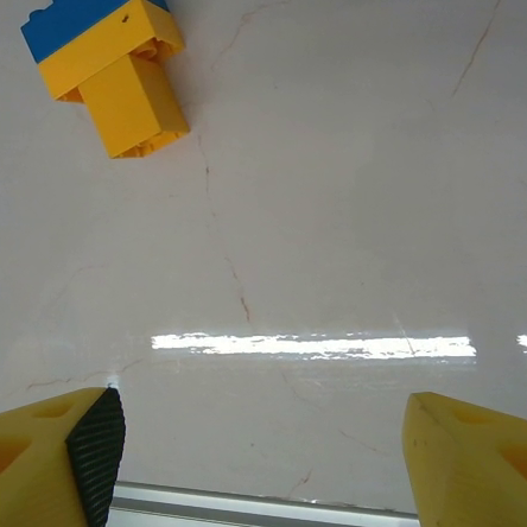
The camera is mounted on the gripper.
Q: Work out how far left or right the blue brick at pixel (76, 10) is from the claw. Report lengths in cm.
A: left: 8.5 cm
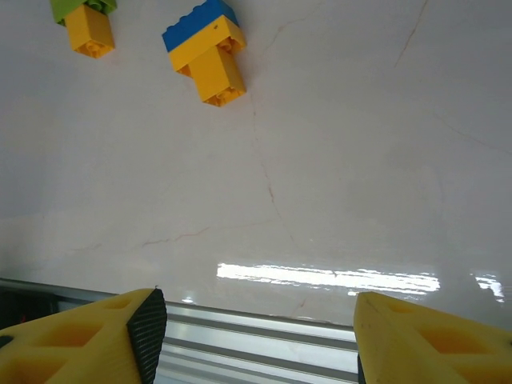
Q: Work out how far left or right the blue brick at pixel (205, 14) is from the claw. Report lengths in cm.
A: left: 4.6 cm
